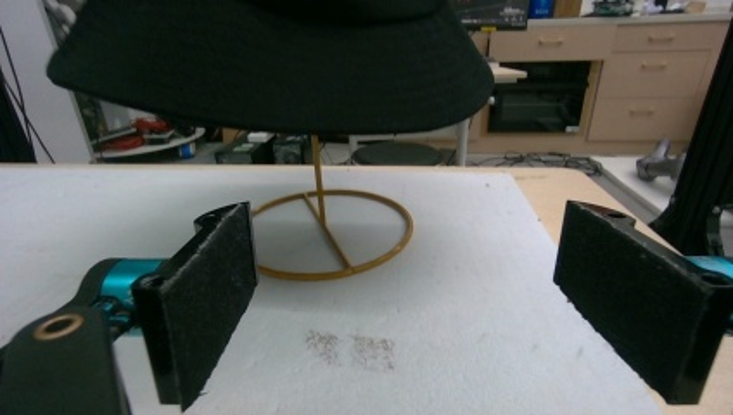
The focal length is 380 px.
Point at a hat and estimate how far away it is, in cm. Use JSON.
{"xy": [322, 66], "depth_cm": 17.9}
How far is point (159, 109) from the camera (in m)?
0.150
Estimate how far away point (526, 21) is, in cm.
168.0
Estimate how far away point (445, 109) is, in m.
0.204
